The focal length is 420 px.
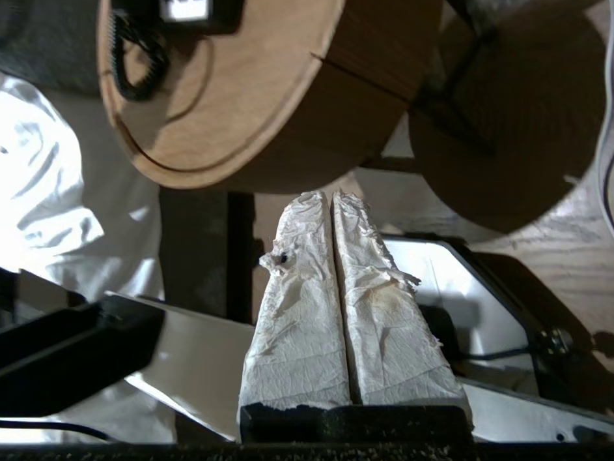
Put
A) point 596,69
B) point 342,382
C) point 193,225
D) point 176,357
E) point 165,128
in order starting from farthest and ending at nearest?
point 193,225 > point 596,69 > point 165,128 > point 176,357 > point 342,382

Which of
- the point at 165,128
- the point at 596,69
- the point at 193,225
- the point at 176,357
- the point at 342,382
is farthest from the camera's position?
the point at 193,225

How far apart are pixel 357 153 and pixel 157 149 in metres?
0.219

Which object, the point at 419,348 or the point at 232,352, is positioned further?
the point at 232,352

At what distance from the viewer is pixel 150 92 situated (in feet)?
1.522

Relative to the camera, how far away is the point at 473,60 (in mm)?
817

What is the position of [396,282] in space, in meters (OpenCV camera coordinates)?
(0.019, 0.011, 0.093)

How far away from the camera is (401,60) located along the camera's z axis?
1.267ft

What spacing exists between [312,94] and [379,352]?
0.940 ft

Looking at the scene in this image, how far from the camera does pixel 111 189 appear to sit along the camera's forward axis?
83.9 cm

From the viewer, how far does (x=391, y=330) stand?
0.082 m

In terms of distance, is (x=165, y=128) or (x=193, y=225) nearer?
(x=165, y=128)

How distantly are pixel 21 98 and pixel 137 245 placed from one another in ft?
1.133

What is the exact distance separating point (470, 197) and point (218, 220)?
59.7cm

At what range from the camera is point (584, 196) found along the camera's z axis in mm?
724

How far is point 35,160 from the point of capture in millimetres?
733

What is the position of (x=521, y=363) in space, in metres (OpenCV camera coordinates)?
(0.284, 0.177, 0.564)

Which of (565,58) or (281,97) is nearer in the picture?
(281,97)

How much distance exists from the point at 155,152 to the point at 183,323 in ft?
0.727

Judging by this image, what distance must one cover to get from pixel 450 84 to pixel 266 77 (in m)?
0.605

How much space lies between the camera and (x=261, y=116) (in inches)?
13.81

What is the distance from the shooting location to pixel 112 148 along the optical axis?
0.835 meters

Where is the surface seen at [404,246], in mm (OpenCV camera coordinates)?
(148, 24, 650)
